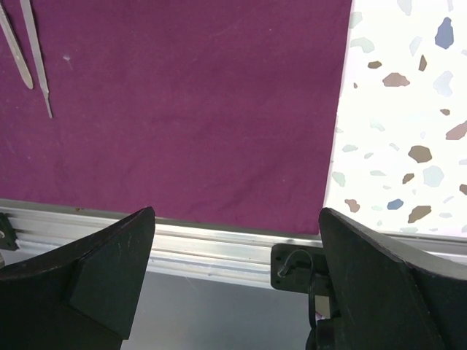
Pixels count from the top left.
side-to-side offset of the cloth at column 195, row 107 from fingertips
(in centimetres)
Should be 4.3 centimetres to the left.
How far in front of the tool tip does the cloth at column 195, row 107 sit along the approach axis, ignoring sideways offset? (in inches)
6.2 inches more.
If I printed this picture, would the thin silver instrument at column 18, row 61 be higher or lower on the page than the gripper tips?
The thin silver instrument at column 18, row 61 is higher in the picture.
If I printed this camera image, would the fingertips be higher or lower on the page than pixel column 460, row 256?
The fingertips are higher in the camera image.
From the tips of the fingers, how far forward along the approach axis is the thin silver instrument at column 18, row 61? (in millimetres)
208 millimetres ahead.
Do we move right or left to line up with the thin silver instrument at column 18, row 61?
The thin silver instrument at column 18, row 61? left.
